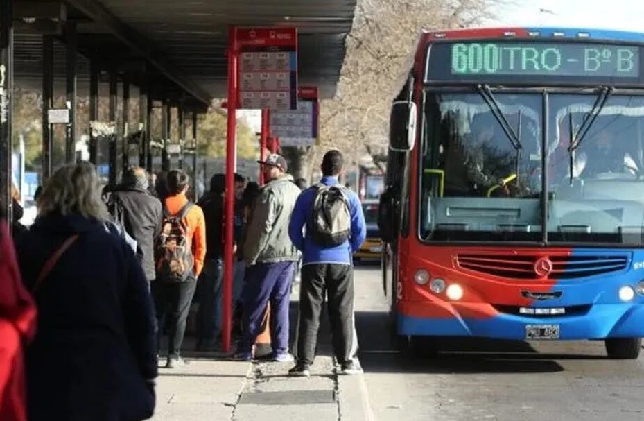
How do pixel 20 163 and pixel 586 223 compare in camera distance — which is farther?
pixel 20 163

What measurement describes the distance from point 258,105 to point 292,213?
224 cm

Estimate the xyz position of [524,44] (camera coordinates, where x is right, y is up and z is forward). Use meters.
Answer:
(1.94, 1.59, 12.37)

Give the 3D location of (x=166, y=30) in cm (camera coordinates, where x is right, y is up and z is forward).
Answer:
(-193, 224, 1603)

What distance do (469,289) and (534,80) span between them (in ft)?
6.78

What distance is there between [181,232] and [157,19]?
4.36 metres

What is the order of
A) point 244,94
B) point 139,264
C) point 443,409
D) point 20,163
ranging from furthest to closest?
point 20,163
point 244,94
point 443,409
point 139,264

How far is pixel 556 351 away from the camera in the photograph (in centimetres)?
1421

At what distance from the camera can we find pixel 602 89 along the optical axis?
40.0 feet

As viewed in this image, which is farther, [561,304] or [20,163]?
[20,163]

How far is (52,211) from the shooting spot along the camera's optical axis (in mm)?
5282

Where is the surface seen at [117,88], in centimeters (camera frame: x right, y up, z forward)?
(-341, 203, 2152)

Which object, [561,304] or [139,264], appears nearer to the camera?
[139,264]

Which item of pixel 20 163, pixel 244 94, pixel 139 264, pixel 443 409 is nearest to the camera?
pixel 139 264

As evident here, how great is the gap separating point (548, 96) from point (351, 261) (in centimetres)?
266

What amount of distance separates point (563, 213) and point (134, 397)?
24.8 feet

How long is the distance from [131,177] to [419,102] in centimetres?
287

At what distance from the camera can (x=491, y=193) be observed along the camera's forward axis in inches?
476

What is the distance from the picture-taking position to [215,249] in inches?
516

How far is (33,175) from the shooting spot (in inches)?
2506

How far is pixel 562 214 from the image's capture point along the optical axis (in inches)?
475

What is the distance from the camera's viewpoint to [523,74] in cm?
1223

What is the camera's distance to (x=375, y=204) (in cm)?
3791
